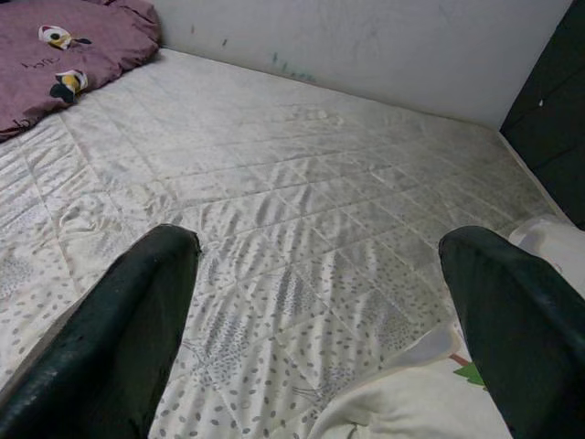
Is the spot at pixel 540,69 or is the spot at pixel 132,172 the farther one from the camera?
The spot at pixel 540,69 is deeper.

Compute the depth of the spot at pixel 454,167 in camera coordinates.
It's 0.997 m away.

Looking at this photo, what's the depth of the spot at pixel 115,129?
About 0.823 m.

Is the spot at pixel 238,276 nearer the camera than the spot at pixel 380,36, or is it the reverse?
Closer: the spot at pixel 238,276

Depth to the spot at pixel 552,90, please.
Looks like 1.059 m.

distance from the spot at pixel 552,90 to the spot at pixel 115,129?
Around 1.164 m.

